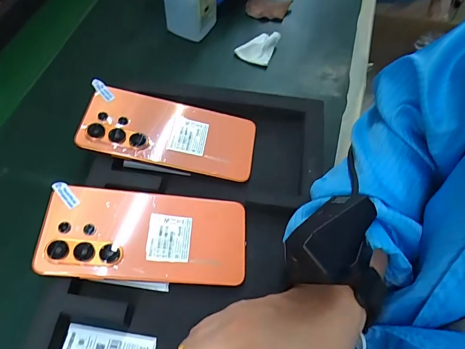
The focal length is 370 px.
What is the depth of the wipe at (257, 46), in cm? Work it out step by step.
Edges: (234, 53), (280, 34)
True size parallel to the image plane ≈ 6.4 cm
Size in the image = √((280 - 234)² + (53 - 34)²) = 50 px
Distance from the camera = focal length × true size / size in the image = 370 × 6.4 / 50 = 47.4 cm
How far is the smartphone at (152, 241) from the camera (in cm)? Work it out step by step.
Edges: (41, 228), (245, 243)
True size parallel to the image plane ≈ 17.7 cm
Size in the image = √((245 - 41)² + (243 - 228)²) = 205 px
Distance from the camera = focal length × true size / size in the image = 370 × 17.7 / 205 = 31.9 cm
